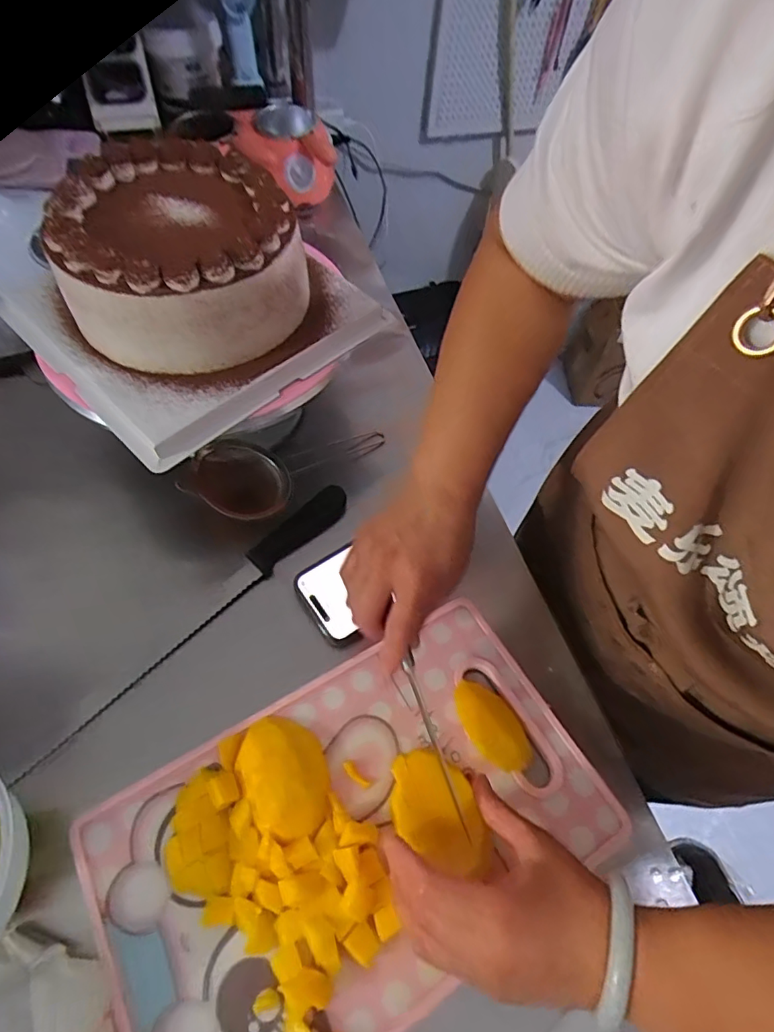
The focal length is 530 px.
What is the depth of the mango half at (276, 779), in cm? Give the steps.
Edges: (284, 718), (284, 842)
Physical size ≈ 9.5 cm
Size in pixels = 842 - 718 = 124 px
Depth = focal length * physical size / size in pixels = 530 * 9.5 / 124 = 40.6 cm
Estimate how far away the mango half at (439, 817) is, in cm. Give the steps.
Edges: (415, 748), (468, 879)
Physical size ≈ 10.4 cm
Size in pixels = sqrt((468 - 415)^2 + (879 - 748)^2) = 141 px
Depth = focal length * physical size / size in pixels = 530 * 10.4 / 141 = 39.1 cm
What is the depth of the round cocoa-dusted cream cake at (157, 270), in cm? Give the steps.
Edges: (42, 255), (306, 256)
Physical size ≈ 22.8 cm
Size in pixels = sqrt((306 - 42)^2 + (256 - 255)^2) = 264 px
Depth = focal length * physical size / size in pixels = 530 * 22.8 / 264 = 45.8 cm
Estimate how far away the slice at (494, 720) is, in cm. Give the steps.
Edges: (460, 681), (525, 772)
Physical size ≈ 9.3 cm
Size in pixels = sqrt((525 - 460)^2 + (772 - 681)^2) = 112 px
Depth = focal length * physical size / size in pixels = 530 * 9.3 / 112 = 44.0 cm
